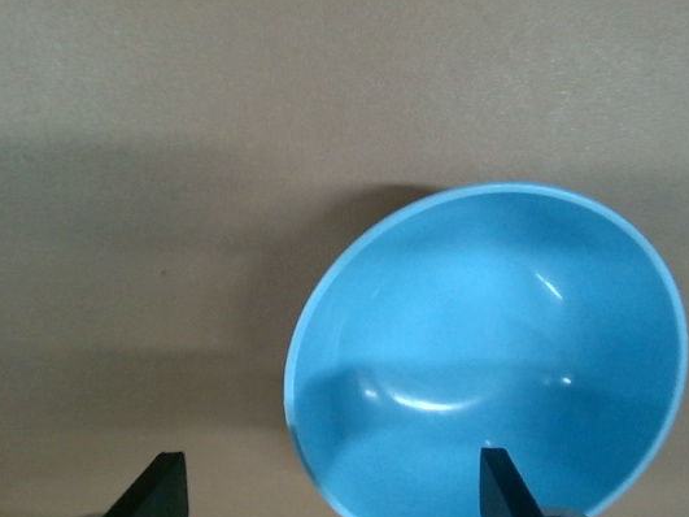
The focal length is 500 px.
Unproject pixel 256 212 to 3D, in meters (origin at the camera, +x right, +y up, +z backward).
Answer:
(-0.034, 0.018, -0.200)

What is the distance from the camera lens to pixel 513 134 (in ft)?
0.648

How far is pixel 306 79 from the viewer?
190 millimetres

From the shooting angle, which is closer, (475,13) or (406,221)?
(406,221)

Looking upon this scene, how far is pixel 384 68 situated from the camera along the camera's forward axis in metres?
0.190

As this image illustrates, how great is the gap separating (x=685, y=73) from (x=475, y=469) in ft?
0.594

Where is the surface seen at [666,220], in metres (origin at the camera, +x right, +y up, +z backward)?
(0.138, 0.016, -0.209)

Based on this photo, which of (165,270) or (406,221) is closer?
(406,221)

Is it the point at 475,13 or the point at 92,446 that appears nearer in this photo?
the point at 475,13

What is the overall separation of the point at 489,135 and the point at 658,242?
9.0 centimetres

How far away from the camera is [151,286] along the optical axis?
0.206m

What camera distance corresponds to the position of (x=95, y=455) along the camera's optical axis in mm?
223

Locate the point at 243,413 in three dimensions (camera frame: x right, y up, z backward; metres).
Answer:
(-0.044, -0.068, -0.221)

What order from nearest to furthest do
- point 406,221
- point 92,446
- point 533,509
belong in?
point 533,509
point 406,221
point 92,446

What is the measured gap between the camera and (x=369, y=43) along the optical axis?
0.187m

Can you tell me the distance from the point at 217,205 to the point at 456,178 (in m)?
0.095

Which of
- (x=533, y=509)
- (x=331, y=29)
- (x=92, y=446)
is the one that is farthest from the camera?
(x=92, y=446)

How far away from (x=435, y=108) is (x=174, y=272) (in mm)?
122

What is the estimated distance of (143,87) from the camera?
18.8 cm

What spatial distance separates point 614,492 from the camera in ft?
0.576

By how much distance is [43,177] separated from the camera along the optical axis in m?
0.194

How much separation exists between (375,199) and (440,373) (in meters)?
0.079
